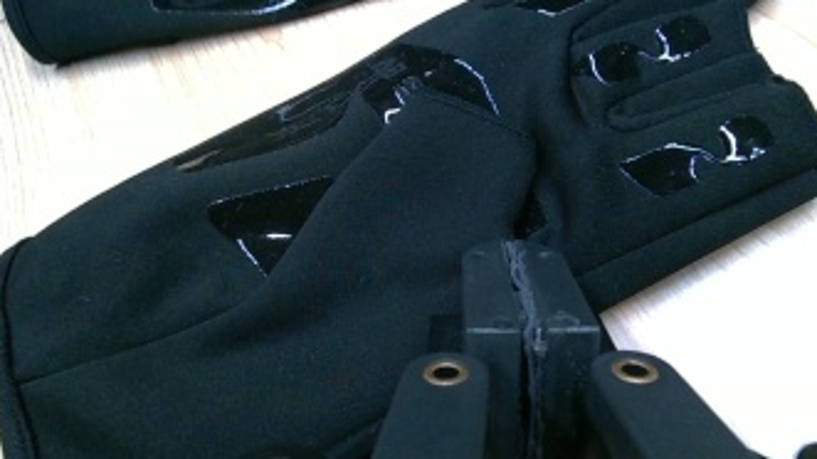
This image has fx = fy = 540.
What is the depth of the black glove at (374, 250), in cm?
11.3
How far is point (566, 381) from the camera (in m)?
0.073
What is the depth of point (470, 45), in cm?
13.4
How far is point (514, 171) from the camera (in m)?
0.115
